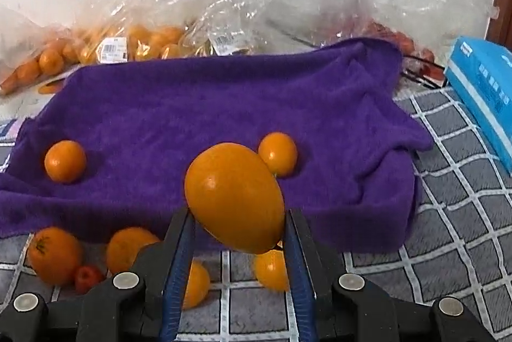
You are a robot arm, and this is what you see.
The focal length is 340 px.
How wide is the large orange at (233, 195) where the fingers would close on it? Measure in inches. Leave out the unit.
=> 1.1
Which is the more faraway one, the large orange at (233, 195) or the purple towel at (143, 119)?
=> purple towel
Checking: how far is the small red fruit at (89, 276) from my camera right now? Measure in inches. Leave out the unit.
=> 7.8
